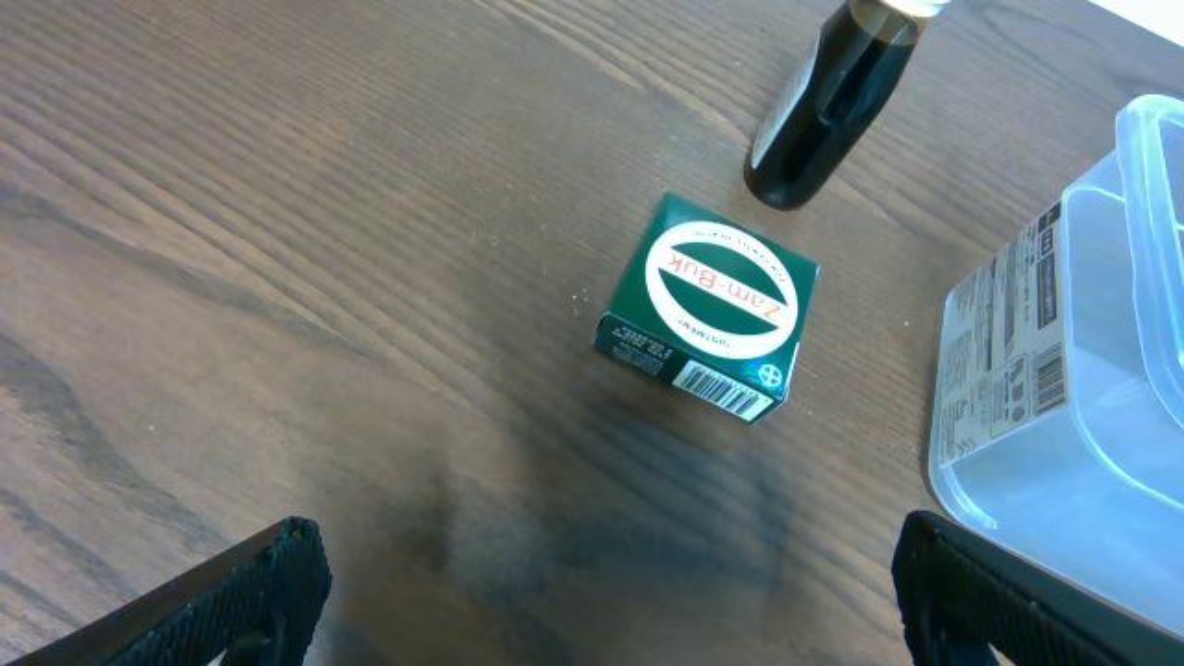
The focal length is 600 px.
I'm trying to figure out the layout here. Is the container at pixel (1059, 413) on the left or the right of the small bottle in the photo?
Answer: right
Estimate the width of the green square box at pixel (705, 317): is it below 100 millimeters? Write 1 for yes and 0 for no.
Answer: 1
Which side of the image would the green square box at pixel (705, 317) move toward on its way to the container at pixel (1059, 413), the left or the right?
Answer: right
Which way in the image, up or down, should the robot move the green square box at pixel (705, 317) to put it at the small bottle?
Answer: up
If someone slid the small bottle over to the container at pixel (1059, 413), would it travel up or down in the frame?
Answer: down
